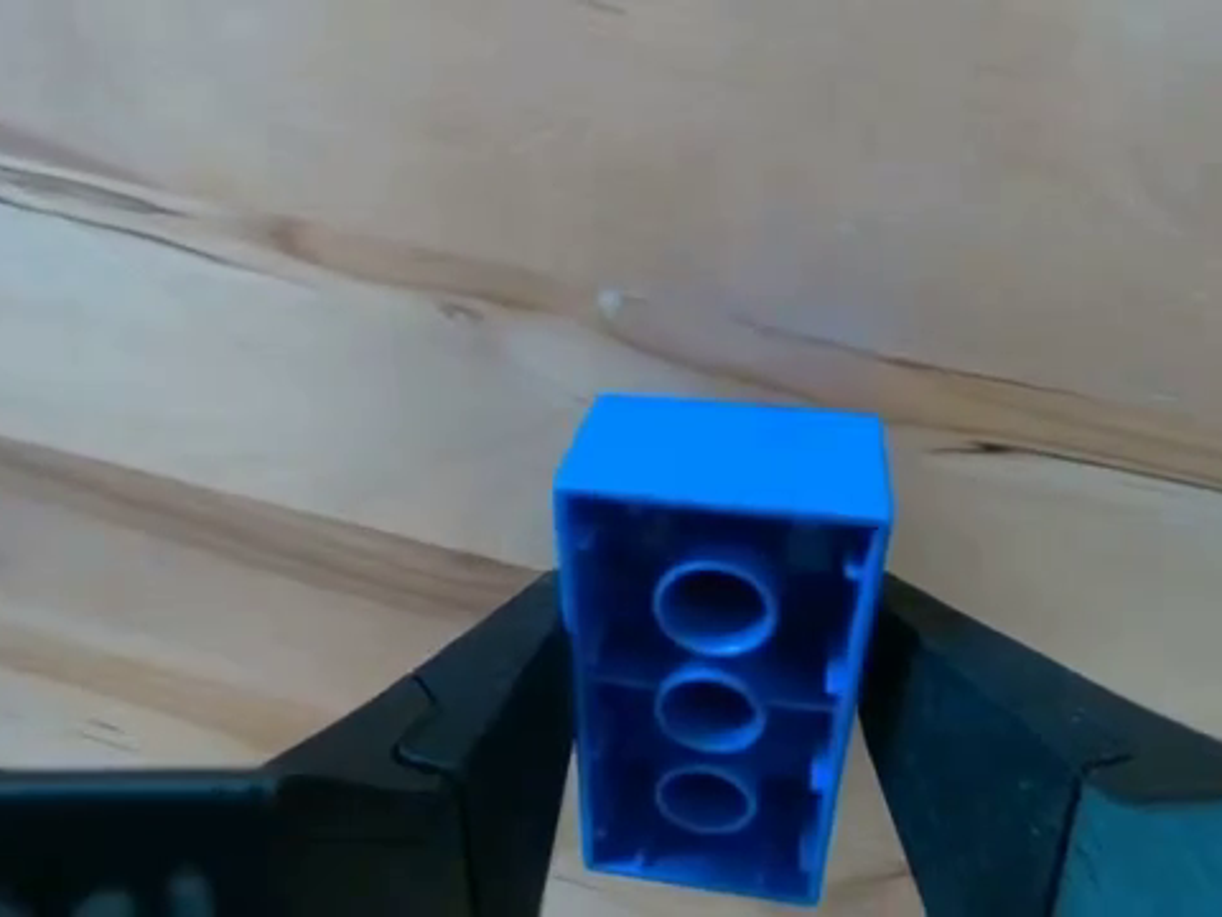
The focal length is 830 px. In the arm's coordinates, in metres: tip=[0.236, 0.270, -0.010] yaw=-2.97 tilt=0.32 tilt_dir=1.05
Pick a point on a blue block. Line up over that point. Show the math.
Blue block: pixel (716, 645)
Spot straight below the gripper: (728, 599)
Gap right in the picture ≈ 0.000 m
Gap up in the picture ≈ 0.014 m, after correcting for the viewing angle (in raw pixels, the point is below the landing spot)
Picture right, in the arm's axes = (cos(yaw), sin(yaw)) = (cos(-2.97), sin(-2.97)) = (-0.985, -0.171)
Picture up, in the arm's axes = (-sin(yaw), cos(yaw)) = (0.171, -0.985)
Move = gap right × picture right + gap up × picture up = 0.000 × (-0.985, -0.171) + 0.014 × (0.171, -0.985) = (0.002, -0.014) m
Goal = tip + move = (0.236, 0.270) + (0.002, -0.014) = (0.238, 0.256) m
Length of the move = √(0.002² + (-0.014)²) = 0.014 m
Lined up before the move (within 0.02 m)? 0.014 < 0.02, so yes
